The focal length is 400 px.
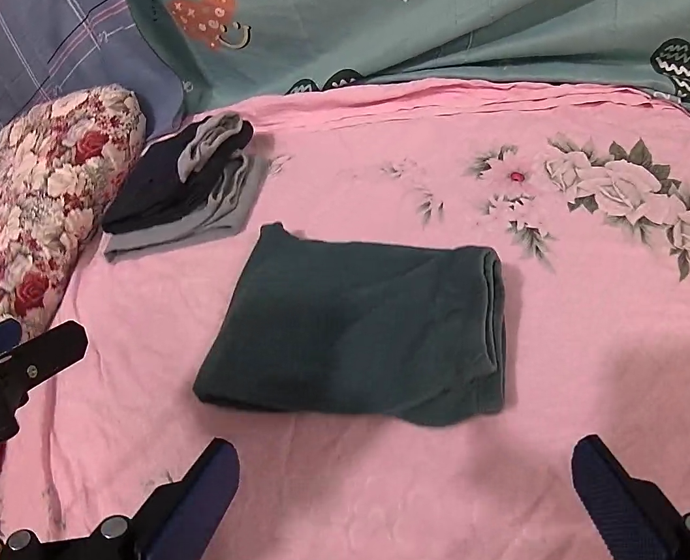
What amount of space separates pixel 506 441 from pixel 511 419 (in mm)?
16

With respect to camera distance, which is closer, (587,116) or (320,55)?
(587,116)

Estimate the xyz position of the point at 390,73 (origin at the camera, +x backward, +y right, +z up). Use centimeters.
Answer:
(-53.8, 5.6, 30.9)

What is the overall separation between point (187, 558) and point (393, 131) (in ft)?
1.640

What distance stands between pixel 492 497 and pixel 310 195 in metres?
0.368

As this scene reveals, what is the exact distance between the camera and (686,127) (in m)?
0.360

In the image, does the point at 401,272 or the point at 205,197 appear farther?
the point at 205,197

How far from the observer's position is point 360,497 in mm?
241

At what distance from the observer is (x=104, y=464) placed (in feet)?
1.069

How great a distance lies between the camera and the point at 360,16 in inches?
19.52

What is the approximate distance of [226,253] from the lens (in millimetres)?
453

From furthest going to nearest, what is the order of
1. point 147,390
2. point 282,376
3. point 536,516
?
point 147,390, point 282,376, point 536,516

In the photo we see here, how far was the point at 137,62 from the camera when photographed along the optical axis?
0.608 m

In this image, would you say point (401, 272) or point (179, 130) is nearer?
point (401, 272)

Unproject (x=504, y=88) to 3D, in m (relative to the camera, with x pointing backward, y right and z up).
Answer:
(-0.468, 0.203, 0.267)

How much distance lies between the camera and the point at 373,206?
42.0cm

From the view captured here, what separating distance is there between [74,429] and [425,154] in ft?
1.719

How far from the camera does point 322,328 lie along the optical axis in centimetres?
32.4

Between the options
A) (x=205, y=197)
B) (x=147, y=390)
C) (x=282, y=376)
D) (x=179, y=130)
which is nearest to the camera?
(x=282, y=376)

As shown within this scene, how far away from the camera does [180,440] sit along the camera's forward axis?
31.8cm

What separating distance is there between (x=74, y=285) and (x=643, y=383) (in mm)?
743

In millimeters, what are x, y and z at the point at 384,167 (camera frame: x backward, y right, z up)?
(-453, 43, 132)

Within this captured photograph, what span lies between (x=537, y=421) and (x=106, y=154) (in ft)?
2.480
